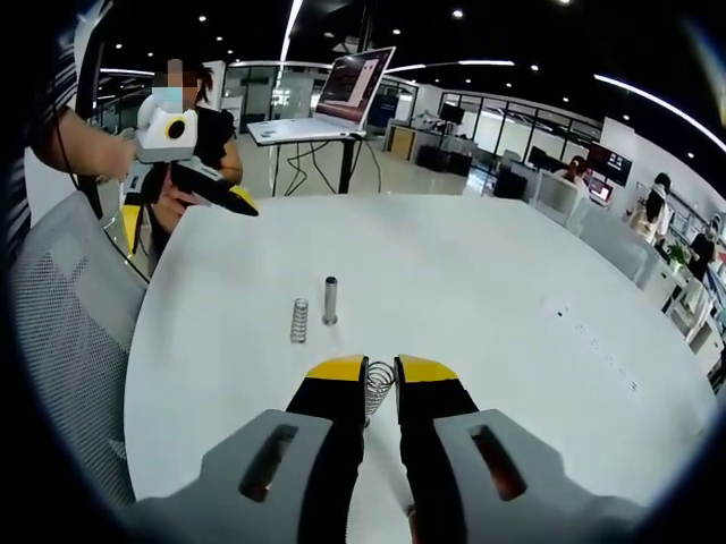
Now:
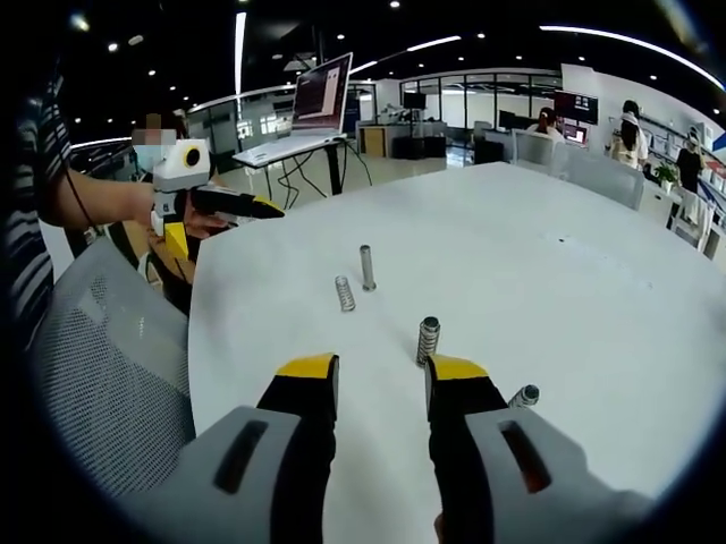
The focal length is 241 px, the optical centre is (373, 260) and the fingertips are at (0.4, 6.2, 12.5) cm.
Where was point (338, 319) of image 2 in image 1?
[285, 349]
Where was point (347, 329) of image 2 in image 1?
[294, 362]
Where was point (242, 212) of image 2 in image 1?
[216, 200]
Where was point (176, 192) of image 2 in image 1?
[153, 164]
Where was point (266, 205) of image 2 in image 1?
[240, 199]
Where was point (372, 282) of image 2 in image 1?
[333, 316]
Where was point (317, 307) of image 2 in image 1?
[267, 329]
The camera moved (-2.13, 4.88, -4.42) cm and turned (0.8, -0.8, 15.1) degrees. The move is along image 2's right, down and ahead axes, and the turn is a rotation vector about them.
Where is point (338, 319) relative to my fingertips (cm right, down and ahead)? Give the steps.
In image 1: (285, 349)
Lens distortion: too large to triangulate
Depth ≈ 26.5 cm
Right of the camera ≈ -3.9 cm
Down from the camera ≈ 6.7 cm
Offset = (right, down, depth) - fingertips = (-3.9, 6.7, 26.5) - (0.4, 6.2, 12.5) = (-4.3, 0.5, 14.0) cm
Between the fingers? no
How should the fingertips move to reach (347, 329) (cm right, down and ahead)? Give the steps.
In image 1: (294, 362)
Lens distortion: too large to triangulate
Depth ≈ 25.2 cm
Right of the camera ≈ -2.8 cm
Down from the camera ≈ 7.4 cm
Offset = (right, down, depth) - fingertips = (-2.8, 7.4, 25.2) - (0.4, 6.2, 12.5) = (-3.2, 1.2, 12.7) cm
Between the fingers? no
